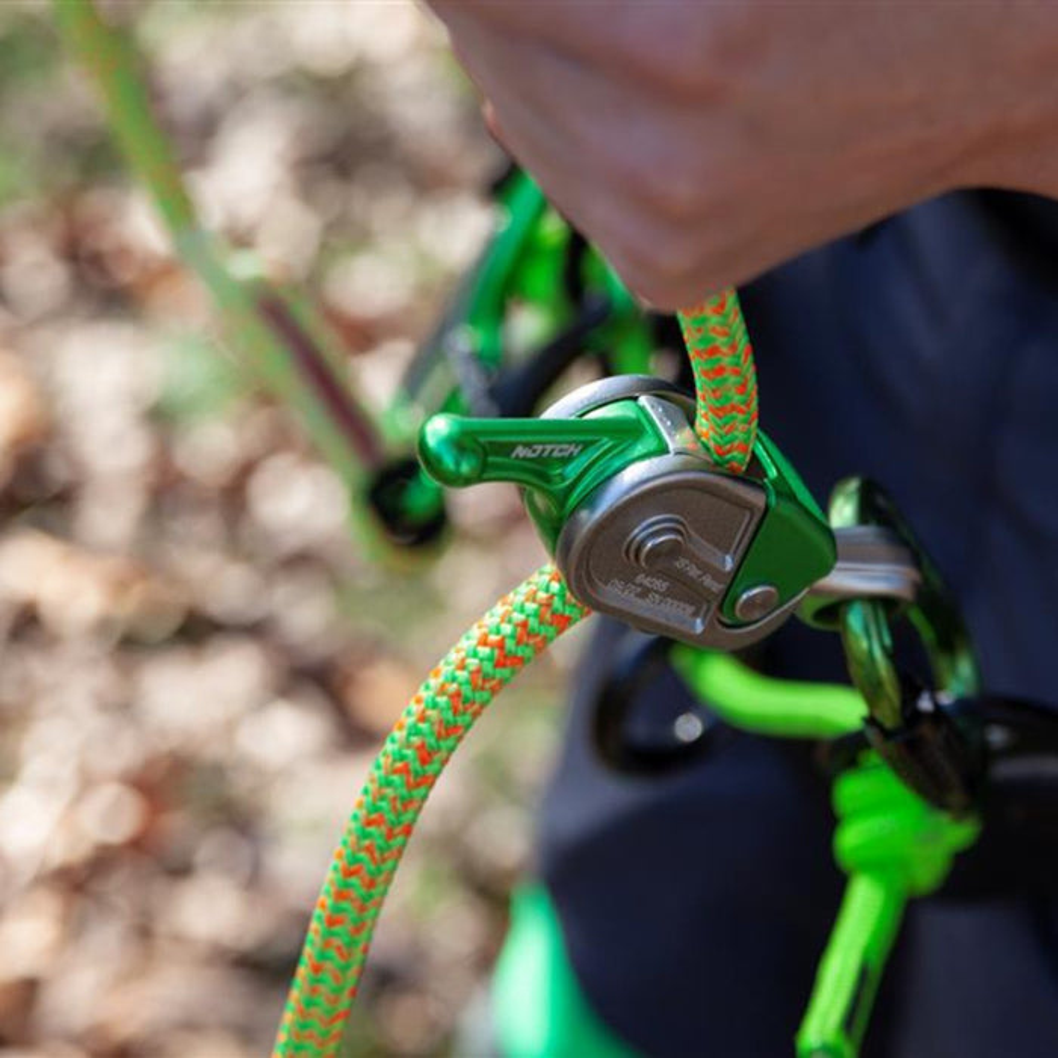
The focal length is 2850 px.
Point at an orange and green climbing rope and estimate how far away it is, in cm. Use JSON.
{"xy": [405, 800], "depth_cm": 58.8}
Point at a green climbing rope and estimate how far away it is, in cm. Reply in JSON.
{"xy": [723, 378], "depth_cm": 54.2}
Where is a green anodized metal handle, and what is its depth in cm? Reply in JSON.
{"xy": [649, 510], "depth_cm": 55.3}
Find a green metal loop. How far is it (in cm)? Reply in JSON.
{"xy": [881, 617], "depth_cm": 62.8}
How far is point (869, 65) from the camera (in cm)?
50.7
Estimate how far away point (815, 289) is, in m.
0.819
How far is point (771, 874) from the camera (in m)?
0.890
